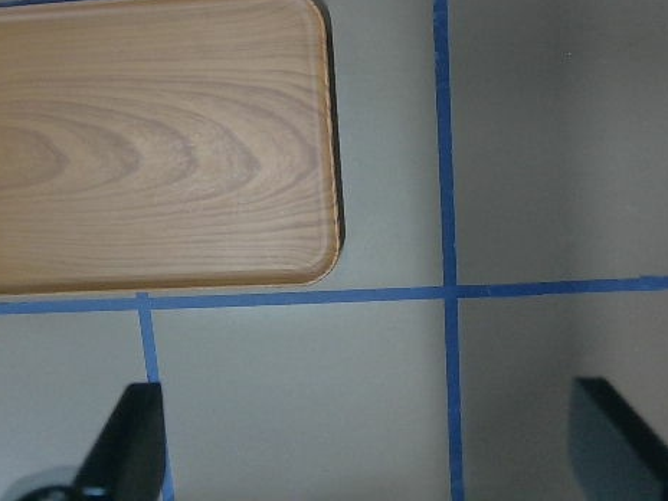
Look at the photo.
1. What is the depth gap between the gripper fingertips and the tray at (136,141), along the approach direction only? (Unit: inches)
14.0 inches.
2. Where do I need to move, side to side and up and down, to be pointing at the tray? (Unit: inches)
5.8 inches to the left / 1.2 inches up.
